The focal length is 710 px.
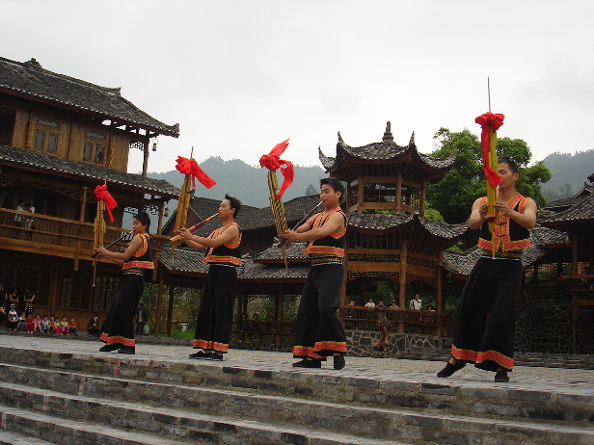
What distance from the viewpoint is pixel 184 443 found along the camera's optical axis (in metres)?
5.13

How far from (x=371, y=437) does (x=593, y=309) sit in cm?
2079

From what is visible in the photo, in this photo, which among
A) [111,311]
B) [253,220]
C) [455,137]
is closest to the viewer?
[111,311]

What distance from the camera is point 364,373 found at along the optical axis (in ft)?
20.2

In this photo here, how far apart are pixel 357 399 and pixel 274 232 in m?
34.8

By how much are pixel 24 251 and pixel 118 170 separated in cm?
553

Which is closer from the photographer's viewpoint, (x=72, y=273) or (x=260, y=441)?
(x=260, y=441)

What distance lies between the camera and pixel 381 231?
2220 cm

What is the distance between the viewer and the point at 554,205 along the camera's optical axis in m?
31.6

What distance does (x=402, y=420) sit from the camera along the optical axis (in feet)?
15.0

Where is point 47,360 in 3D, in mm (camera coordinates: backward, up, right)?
(-8000, -1557, -2804)

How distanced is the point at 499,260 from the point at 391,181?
1815 centimetres

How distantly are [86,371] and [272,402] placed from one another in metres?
2.92

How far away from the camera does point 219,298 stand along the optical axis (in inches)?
310

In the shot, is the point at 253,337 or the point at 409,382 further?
the point at 253,337

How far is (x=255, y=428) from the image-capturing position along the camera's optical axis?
4.83 meters

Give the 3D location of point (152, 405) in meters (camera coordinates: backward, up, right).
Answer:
(-6.07, -1.57, -1.23)

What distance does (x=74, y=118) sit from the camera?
26734 millimetres

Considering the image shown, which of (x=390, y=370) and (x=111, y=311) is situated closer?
(x=390, y=370)

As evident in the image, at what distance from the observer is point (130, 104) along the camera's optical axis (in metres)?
29.2

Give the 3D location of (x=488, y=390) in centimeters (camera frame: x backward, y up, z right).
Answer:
(-458, -108, 123)

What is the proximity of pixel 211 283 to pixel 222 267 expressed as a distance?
222 mm

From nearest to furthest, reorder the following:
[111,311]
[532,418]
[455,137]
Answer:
[532,418] → [111,311] → [455,137]
